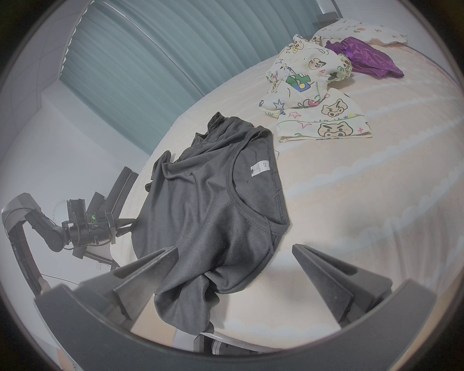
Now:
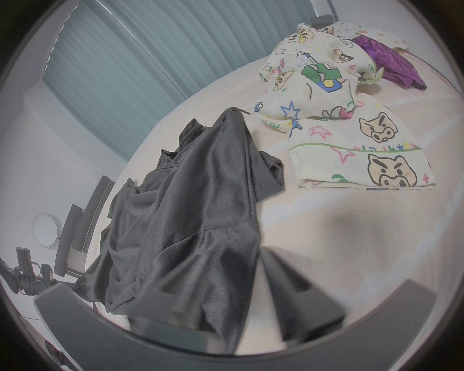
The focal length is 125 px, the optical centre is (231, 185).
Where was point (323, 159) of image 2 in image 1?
[292, 127]
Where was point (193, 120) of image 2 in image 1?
[218, 113]
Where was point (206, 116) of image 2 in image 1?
[226, 110]
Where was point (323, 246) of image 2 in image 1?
[289, 164]
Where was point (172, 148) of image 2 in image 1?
[203, 132]
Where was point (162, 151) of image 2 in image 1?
[196, 133]
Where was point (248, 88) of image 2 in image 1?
[258, 87]
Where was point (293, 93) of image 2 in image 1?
[280, 94]
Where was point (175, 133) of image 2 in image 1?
[200, 124]
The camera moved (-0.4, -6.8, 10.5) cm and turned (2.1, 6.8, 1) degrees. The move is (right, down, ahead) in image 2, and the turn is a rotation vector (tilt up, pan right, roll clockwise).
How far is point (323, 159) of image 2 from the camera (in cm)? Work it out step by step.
Same point in image 1: (292, 127)
Lens distortion: too large to triangulate
Estimated depth ≈ 9.2 cm
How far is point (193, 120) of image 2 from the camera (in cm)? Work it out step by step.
Same point in image 1: (218, 113)
Lens distortion: too large to triangulate
Estimated depth ≈ 25.9 cm
